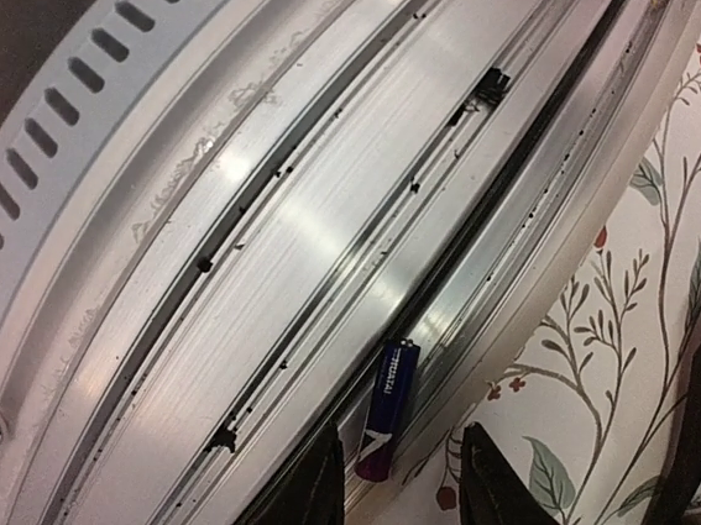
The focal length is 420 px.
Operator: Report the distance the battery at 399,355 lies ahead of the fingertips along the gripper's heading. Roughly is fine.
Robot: 2 centimeters ahead.
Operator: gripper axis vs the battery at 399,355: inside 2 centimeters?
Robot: Yes
